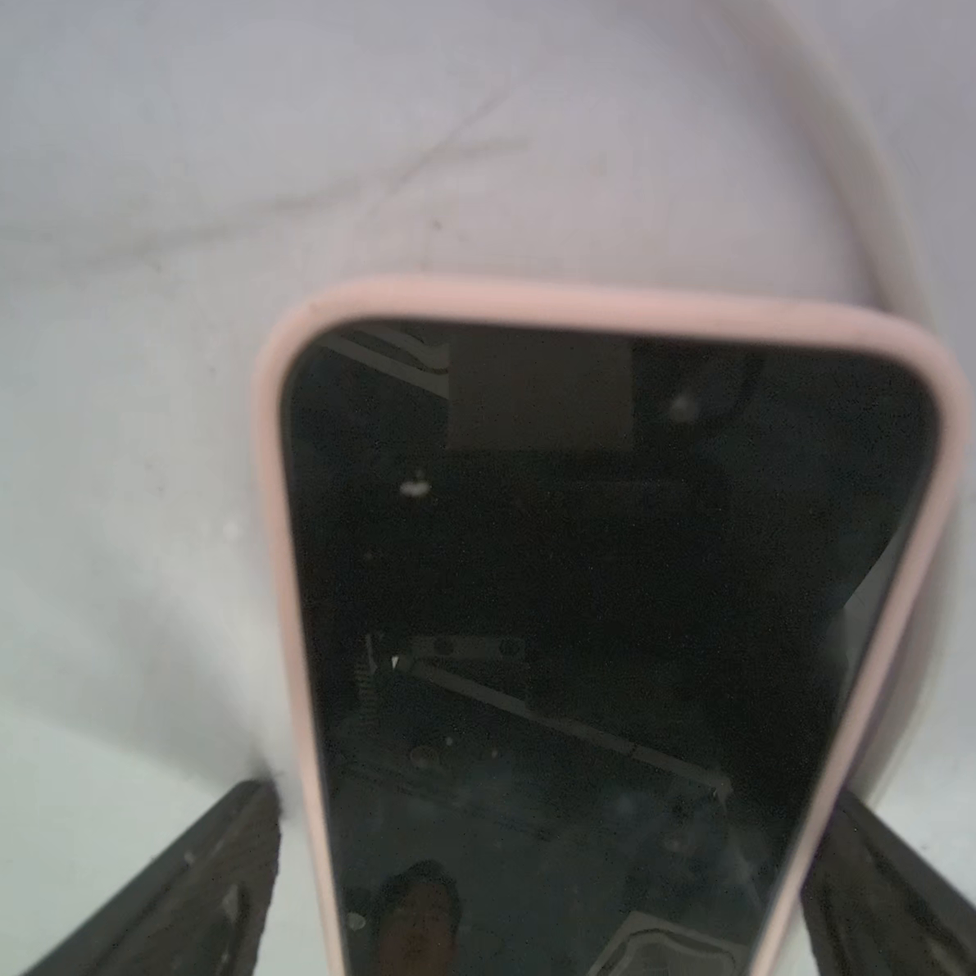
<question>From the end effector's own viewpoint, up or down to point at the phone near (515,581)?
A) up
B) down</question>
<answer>A)</answer>
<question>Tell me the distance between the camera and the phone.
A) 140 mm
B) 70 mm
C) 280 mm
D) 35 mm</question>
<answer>B)</answer>
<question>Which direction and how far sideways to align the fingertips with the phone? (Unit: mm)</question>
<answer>Right by 1 mm</answer>
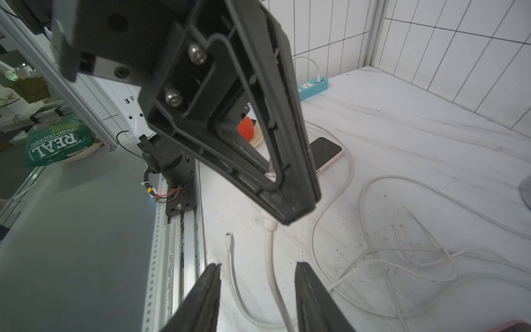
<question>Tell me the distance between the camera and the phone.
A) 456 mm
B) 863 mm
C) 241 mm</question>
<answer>A)</answer>
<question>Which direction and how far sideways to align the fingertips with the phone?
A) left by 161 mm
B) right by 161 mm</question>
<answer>B)</answer>
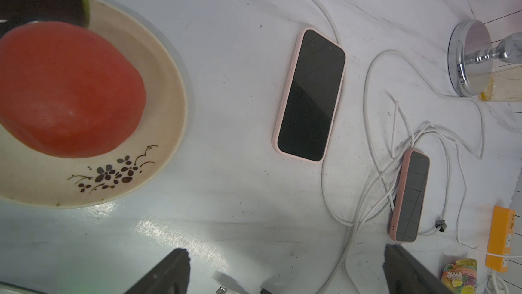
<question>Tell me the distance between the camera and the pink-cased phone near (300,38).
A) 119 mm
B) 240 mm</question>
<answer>B)</answer>
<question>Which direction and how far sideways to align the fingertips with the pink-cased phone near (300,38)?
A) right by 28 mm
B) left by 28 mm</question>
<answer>A)</answer>
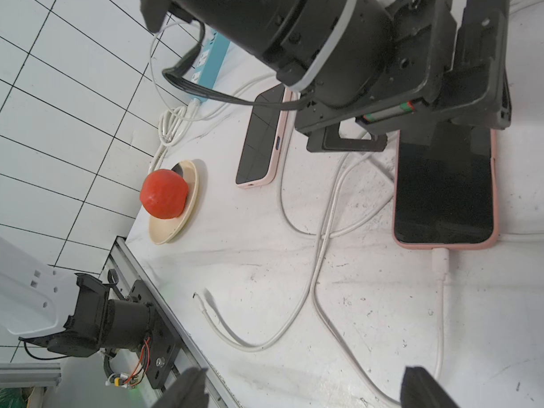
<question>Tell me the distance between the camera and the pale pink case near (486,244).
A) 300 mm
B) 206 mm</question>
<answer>B)</answer>
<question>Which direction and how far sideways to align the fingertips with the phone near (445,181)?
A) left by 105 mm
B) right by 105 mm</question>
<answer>B)</answer>
